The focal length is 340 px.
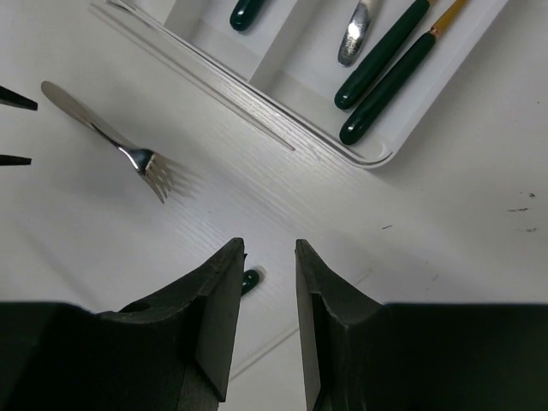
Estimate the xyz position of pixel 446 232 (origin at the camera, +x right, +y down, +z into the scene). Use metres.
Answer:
(0.111, 0.020, 0.225)

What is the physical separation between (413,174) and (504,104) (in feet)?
0.225

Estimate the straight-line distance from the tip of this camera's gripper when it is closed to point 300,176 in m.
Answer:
0.113

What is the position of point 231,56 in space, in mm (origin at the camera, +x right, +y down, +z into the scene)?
(-38, -112, 256)

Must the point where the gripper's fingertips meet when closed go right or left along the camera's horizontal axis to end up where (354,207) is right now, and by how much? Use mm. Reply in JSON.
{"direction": "right", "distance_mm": 59}

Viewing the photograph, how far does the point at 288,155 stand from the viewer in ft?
0.838

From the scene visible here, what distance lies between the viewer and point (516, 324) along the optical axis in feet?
0.106

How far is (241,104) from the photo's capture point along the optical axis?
26.4 centimetres

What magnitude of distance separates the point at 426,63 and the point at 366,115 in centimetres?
5.0

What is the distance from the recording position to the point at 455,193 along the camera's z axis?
0.727 ft

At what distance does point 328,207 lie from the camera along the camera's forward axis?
0.249 meters

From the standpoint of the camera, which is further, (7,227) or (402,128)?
(7,227)

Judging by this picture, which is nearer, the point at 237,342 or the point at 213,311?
the point at 213,311

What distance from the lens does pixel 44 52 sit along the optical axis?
0.324 metres

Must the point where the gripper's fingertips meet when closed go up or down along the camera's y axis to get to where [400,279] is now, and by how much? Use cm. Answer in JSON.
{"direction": "down", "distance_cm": 3.5}

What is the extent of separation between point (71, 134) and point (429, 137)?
1.042ft

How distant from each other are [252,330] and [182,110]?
0.192 m

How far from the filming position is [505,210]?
213mm

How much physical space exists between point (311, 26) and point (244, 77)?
6.0 cm

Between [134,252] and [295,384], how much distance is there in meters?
0.182

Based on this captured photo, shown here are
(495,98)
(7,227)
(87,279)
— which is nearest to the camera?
(495,98)

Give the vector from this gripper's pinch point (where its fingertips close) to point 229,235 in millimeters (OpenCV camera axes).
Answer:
(-37, 8, 127)

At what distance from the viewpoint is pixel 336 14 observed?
0.755 ft

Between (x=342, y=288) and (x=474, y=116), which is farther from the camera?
(x=474, y=116)

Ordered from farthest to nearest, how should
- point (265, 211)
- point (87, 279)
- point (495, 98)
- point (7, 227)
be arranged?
point (7, 227), point (87, 279), point (265, 211), point (495, 98)

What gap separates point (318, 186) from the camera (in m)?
0.250

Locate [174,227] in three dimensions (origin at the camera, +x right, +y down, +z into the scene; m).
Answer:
(-0.094, 0.021, 0.293)
